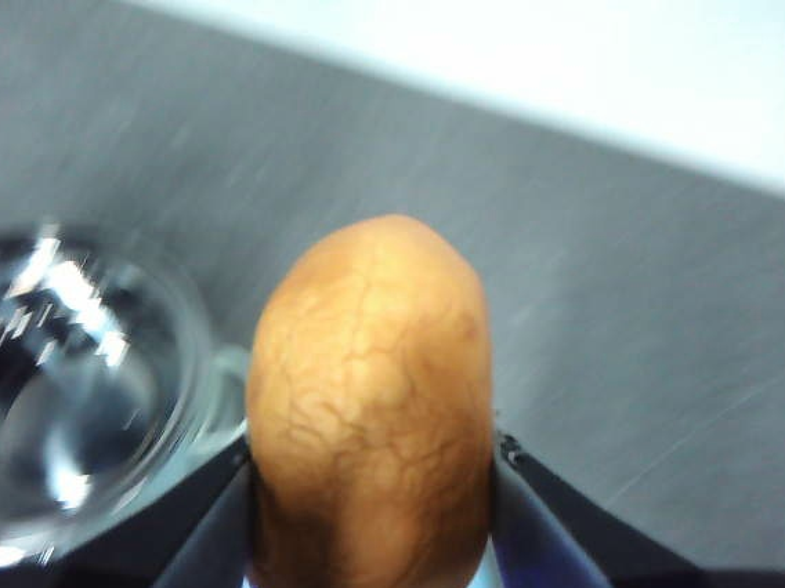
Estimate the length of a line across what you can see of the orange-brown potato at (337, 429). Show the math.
Physical size ~ 4.6 cm
Endpoints: (249, 431), (491, 427)
Apparent size = sqrt((491 - 249)**2 + (431 - 427)**2) = 242 px
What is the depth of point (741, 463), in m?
0.550
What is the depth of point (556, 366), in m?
0.583
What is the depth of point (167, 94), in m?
0.714
